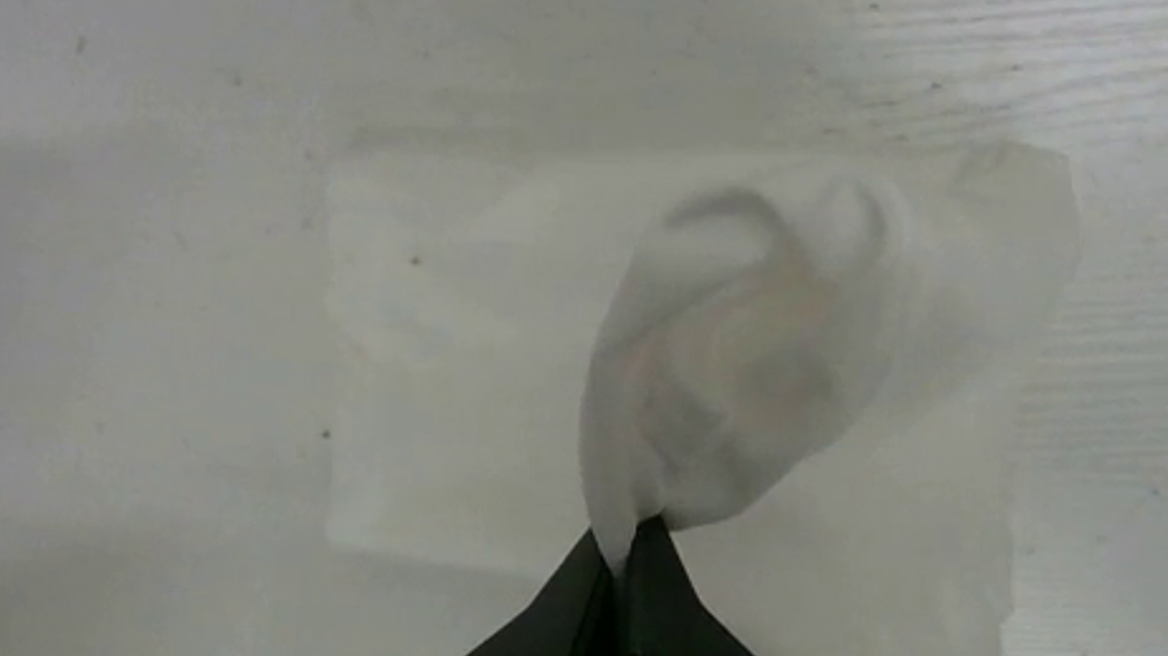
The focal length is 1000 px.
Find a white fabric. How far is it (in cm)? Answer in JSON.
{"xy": [913, 290], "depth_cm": 24.0}
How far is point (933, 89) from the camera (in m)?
0.244
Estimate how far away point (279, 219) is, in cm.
28.9
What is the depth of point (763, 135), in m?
0.255
